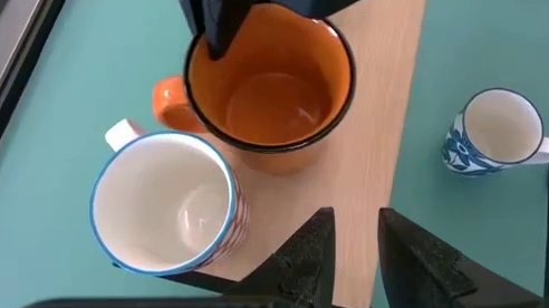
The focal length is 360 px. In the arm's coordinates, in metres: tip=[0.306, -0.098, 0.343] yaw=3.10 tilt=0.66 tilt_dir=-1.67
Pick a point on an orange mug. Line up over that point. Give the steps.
Orange mug: pixel (266, 96)
Where the gripper would land: (323, 262)
Error right in the image: about -0.052 m
Error up in the image: about 0.125 m
Image right, in the arm's axes = (cos(yaw), sin(yaw)) = (cos(3.10), sin(3.10)) = (-0.999, 0.042)
Image up, in the arm's axes = (-sin(yaw), cos(yaw)) = (-0.042, -0.999)
Move = error right * image right + error up * image up = -0.052 * (-0.999, 0.042) + 0.125 * (-0.042, -0.999) = (0.047, -0.127) m
Goal = tip + move = (0.306, -0.098) + (0.047, -0.127) = (0.353, -0.225) m
Distance to move = sqrt(0.047^2 + (-0.127)^2) = 0.135 m
Lined up before moving (within 0.02 m)? 0.135 >= 0.02, so no
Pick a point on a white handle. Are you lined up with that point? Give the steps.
White handle: pixel (126, 130)
Where the gripper would land: (323, 262)
Error right in the image: about -0.133 m
Error up in the image: about 0.074 m
Image right, in the arm's axes = (cos(yaw), sin(yaw)) = (cos(3.10), sin(3.10)) = (-0.999, 0.042)
Image up, in the arm's axes = (-sin(yaw), cos(yaw)) = (-0.042, -0.999)
Move = error right * image right + error up * image up = -0.133 * (-0.999, 0.042) + 0.074 * (-0.042, -0.999) = (0.130, -0.080) m
Goal = tip + move = (0.306, -0.098) + (0.130, -0.080) = (0.436, -0.178) m
Distance to move = sqrt(0.130^2 + (-0.080)^2) = 0.153 m
Lined up (within 0.02 m)? 0.153 >= 0.02, so no
